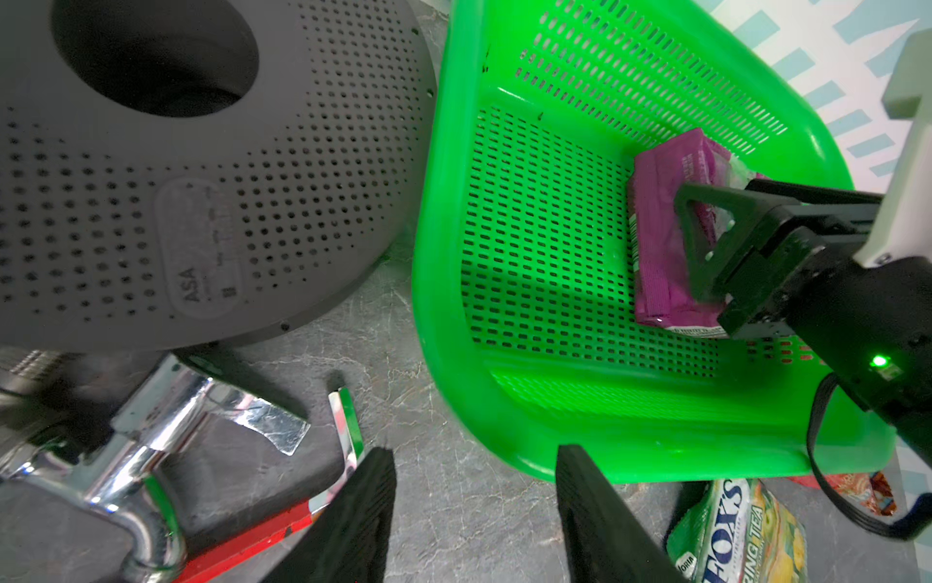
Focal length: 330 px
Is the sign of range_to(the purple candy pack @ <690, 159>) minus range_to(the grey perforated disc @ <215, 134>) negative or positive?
Positive
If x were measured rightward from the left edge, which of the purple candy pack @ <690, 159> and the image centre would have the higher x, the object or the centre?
The object
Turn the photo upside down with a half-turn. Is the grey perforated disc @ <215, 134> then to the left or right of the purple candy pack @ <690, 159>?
Right
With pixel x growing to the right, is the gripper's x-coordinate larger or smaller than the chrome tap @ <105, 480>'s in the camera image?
Larger
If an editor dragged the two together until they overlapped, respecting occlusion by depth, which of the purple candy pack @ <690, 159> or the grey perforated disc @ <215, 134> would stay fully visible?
The grey perforated disc
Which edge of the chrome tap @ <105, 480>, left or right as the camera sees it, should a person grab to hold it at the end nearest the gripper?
Right
